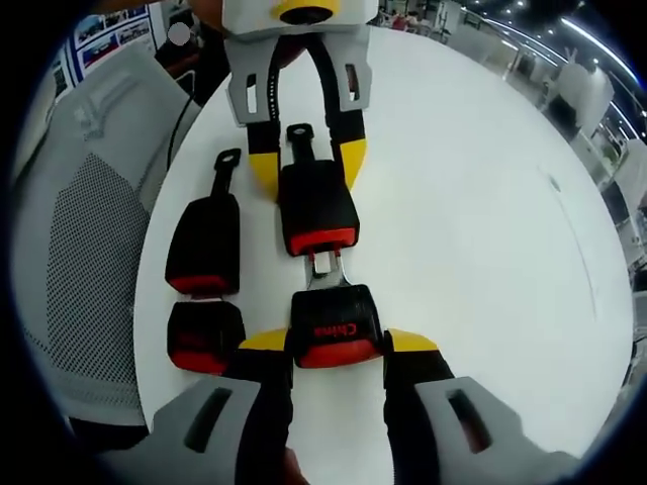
> Work out how far the point at (259,284) is from the camera's viewpoint. Use cm. Roughly is fine. Answer in JSON.
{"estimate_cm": 15}
> Work out how far the point at (337,420) is from the camera's viewpoint. Use cm. Roughly is fine. Answer in JSON.
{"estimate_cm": 10}
> Work out how far the point at (470,281) is from the camera's viewpoint. Use cm. Roughly is fine. Answer in JSON.
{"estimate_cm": 15}
> Work out how far the point at (443,216) is from the camera's viewpoint. Use cm. Roughly is fine. Answer in JSON.
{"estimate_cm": 18}
